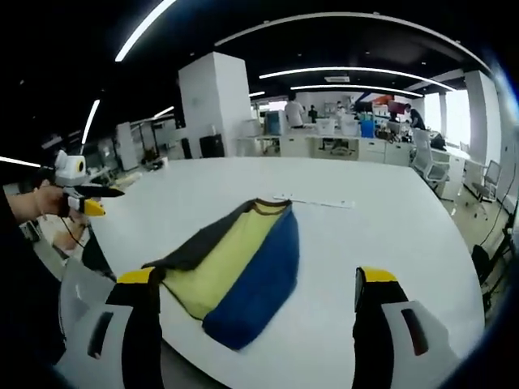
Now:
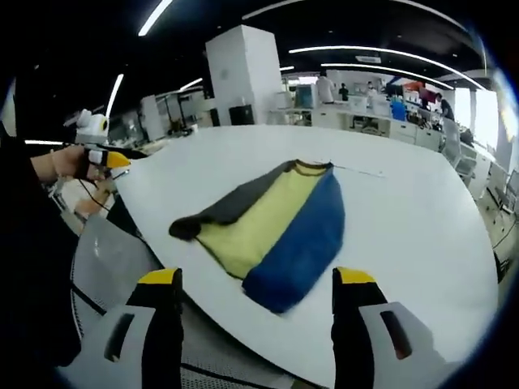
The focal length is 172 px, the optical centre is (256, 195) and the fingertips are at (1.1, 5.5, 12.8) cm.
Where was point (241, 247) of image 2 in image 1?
[200, 292]
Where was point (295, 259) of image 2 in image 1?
[249, 302]
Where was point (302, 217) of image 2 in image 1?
[258, 260]
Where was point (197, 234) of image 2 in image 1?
[163, 279]
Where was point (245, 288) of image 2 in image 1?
[205, 328]
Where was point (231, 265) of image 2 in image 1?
[192, 308]
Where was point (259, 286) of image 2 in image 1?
[217, 327]
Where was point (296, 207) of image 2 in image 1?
[252, 249]
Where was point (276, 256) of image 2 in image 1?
[232, 300]
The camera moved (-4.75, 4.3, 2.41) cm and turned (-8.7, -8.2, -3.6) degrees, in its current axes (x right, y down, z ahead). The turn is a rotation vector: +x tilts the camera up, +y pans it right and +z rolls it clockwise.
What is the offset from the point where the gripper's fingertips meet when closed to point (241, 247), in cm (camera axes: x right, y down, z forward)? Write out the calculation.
In image 1: (200, 292)
Lens distortion: too large to triangulate
Estimated depth ≈ 30.1 cm
Right of the camera ≈ -2.7 cm
Down from the camera ≈ 9.5 cm
From the fingertips = (right, down, depth) − fingertips = (-2.7, 9.5, 30.1) − (1.1, 5.5, 12.8) = (-3.8, 4.0, 17.3) cm
If I closed now, would that point be between the fingertips? no
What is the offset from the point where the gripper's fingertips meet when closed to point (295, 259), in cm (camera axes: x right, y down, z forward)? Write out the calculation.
In image 1: (249, 302)
Lens distortion: too large to triangulate
Estimated depth ≈ 25.3 cm
Right of the camera ≈ 6.2 cm
Down from the camera ≈ 10.1 cm
From the fingertips = (right, down, depth) − fingertips = (6.2, 10.1, 25.3) − (1.1, 5.5, 12.8) = (5.1, 4.6, 12.5) cm
If I closed now, would that point be between the fingertips? no
